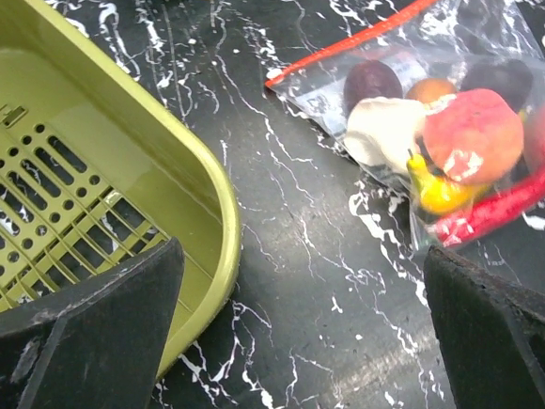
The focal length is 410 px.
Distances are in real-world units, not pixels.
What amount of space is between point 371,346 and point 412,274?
0.251ft

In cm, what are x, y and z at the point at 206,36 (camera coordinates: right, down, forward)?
(-7.0, -18.0, 44.0)

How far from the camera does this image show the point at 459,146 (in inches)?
12.47

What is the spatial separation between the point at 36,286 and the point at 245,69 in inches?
11.14

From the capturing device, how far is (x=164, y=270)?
13.6cm

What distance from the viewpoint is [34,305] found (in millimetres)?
94

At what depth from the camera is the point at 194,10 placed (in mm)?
448

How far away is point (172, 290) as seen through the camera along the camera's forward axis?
5.65 inches

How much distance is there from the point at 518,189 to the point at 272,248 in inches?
8.66

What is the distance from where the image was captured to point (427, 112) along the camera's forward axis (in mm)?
350

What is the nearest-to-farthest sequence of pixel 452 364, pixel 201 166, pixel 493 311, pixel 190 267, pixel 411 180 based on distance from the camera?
pixel 493 311 < pixel 452 364 < pixel 201 166 < pixel 411 180 < pixel 190 267

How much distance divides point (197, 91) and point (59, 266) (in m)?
0.209

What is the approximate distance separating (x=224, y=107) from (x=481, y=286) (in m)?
0.359

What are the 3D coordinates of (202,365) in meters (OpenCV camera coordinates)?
(-0.061, 0.142, 0.364)

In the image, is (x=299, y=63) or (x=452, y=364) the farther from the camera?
(x=299, y=63)

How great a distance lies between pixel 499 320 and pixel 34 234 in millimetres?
391

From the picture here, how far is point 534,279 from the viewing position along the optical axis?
1.193ft

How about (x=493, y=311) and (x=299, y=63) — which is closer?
(x=493, y=311)

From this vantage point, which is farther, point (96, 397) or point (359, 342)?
point (359, 342)

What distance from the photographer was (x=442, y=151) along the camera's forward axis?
1.056 feet

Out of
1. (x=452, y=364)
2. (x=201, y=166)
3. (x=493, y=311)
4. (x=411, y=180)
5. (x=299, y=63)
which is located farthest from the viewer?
(x=299, y=63)

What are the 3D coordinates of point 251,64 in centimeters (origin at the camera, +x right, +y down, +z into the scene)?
(-2.1, -14.7, 43.0)

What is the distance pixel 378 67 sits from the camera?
0.422 meters
